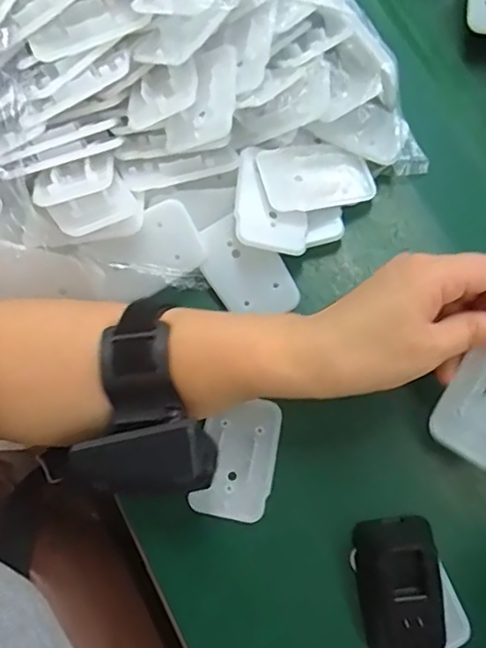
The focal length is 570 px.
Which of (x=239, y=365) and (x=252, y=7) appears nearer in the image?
(x=239, y=365)

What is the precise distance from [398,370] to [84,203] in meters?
0.190

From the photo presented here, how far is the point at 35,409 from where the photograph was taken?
0.294 metres

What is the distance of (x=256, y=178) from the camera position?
1.132 feet

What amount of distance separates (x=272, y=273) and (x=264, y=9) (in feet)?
0.494

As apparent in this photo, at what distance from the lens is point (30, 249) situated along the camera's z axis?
336 millimetres

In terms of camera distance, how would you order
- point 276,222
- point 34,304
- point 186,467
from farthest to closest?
point 276,222, point 34,304, point 186,467

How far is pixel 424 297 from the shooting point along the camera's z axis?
266 millimetres

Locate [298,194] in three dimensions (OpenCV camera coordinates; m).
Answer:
(0.034, -0.078, 0.345)

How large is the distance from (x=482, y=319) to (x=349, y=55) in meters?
0.175

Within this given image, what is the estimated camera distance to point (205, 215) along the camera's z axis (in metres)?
0.350

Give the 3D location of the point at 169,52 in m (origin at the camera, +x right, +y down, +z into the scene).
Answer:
(-0.041, -0.152, 0.331)

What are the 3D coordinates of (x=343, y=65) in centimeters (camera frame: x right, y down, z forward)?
(6.0, -15.2, 34.1)

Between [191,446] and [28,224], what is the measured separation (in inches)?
6.30

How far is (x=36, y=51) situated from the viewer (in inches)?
13.13

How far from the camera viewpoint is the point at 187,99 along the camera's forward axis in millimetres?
323

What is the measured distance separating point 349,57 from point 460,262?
0.494 feet

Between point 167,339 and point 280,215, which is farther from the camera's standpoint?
point 280,215

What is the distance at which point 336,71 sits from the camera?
1.125 feet

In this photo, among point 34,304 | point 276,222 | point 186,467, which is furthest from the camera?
point 276,222

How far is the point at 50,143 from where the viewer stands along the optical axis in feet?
1.062

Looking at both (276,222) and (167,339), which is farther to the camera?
(276,222)

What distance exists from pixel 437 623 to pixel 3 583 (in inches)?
8.29
